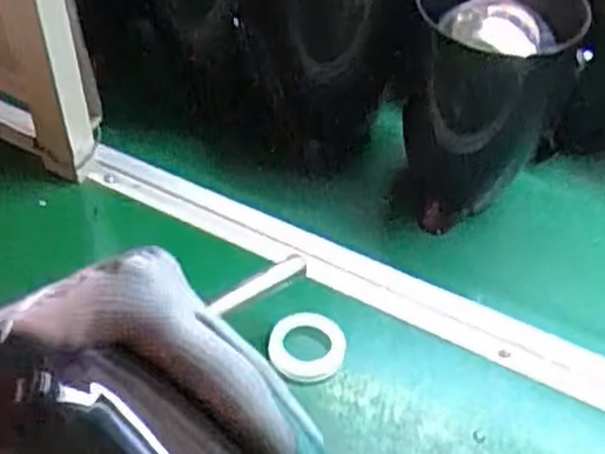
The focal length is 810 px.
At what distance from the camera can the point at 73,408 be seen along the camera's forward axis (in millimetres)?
206

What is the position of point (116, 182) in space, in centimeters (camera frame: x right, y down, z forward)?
(-17.1, -3.9, 75.0)

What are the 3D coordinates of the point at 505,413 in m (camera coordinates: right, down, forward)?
(0.152, 0.140, 0.596)

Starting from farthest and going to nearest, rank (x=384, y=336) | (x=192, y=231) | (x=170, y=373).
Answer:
(x=192, y=231)
(x=384, y=336)
(x=170, y=373)

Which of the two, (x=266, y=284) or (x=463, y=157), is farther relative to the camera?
(x=463, y=157)

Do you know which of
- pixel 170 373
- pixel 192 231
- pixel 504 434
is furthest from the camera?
pixel 192 231

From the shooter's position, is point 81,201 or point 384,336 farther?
point 81,201

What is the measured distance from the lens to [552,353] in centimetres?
63.9

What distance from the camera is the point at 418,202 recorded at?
76.8 cm

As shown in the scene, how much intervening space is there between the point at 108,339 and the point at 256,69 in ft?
1.920

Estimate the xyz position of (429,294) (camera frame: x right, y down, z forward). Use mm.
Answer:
(104, 56, 659)

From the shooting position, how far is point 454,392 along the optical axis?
60.8 cm

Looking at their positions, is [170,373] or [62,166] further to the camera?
[62,166]

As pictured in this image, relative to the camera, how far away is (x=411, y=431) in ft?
1.930

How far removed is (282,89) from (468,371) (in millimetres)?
348

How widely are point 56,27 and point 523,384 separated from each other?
458 mm

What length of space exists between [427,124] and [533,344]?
0.724 ft

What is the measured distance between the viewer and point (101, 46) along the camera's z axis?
835mm

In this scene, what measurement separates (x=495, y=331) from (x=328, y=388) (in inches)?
5.68

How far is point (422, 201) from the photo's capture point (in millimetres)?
753

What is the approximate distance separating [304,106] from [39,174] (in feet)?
0.885

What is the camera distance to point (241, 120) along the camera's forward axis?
2.824ft

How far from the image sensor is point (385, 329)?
65.1 centimetres
